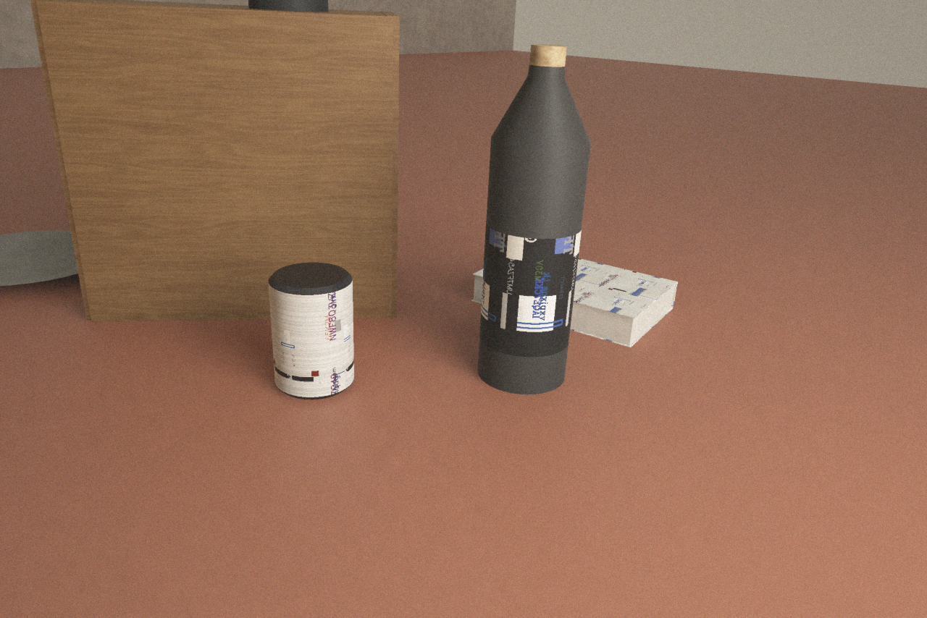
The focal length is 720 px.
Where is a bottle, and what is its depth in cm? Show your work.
Pixel: (533, 231)
Edges: (518, 394), (549, 45)
Apparent size = sqrt((549 - 518)^2 + (394 - 45)^2) = 350 px
Actual size: about 31.2 cm
Depth = focal length * actual size / apparent size = 720 * 31.2 / 350 = 64.2 cm
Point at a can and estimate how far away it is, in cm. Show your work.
Pixel: (312, 329)
Edges: (310, 262), (313, 398)
Apparent size = sqrt((313 - 310)^2 + (398 - 262)^2) = 136 px
Actual size: about 12.4 cm
Depth = focal length * actual size / apparent size = 720 * 12.4 / 136 = 65.6 cm
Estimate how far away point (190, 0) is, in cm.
358.5
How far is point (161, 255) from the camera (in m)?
0.77
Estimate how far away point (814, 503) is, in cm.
55.2
